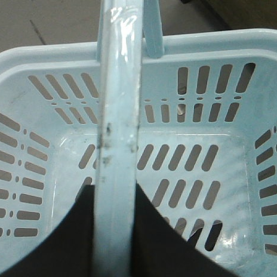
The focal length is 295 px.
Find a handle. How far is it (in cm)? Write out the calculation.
Location: (119, 89)
Opposite edges: (97, 142), (137, 143)
Size in the image = sqrt((137 - 97)^2 + (143 - 142)^2) = 40 px
True size ≈ 1.3 cm
Depth = focal length * true size / size in the image = 295 * 1.3 / 40 = 9.6 cm
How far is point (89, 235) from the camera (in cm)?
8.3
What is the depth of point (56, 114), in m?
0.328
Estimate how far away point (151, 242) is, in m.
0.077
